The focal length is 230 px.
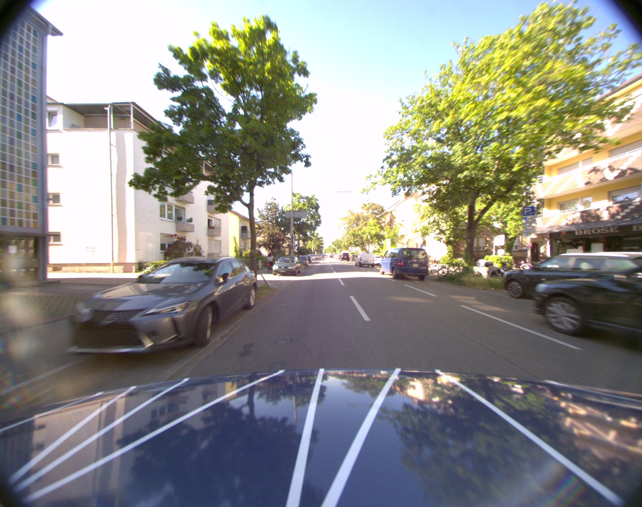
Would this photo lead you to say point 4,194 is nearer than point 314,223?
Yes

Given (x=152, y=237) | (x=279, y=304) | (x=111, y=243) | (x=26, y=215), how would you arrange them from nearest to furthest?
(x=279, y=304) < (x=26, y=215) < (x=111, y=243) < (x=152, y=237)

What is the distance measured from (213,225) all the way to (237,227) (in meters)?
8.52

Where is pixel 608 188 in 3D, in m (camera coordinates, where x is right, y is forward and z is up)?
(19.19, 15.11, 4.53)

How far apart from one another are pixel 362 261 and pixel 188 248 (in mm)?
17456

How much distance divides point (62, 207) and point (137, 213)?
5.04 metres

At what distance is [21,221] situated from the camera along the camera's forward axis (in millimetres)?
9725

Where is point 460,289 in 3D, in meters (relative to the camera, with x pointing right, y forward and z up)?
(6.55, 10.67, -1.56)

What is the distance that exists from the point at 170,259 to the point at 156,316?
18677 mm

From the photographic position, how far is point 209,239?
1062 inches

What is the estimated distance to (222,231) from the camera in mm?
30379

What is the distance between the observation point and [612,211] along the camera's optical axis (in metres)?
13.8

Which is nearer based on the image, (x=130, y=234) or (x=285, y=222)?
(x=130, y=234)

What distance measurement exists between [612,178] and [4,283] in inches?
1247

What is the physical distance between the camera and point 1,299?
7.55 meters

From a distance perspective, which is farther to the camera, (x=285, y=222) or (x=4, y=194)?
(x=285, y=222)

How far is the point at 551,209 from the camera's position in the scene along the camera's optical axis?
18906mm

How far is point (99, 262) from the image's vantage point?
16.2 m

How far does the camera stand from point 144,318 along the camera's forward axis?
314 cm

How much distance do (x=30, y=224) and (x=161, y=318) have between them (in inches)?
505

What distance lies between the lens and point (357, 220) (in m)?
57.5

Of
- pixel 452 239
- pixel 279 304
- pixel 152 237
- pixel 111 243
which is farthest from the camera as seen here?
pixel 452 239

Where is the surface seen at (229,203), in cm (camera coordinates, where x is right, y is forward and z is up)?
(-430, 1050, 244)
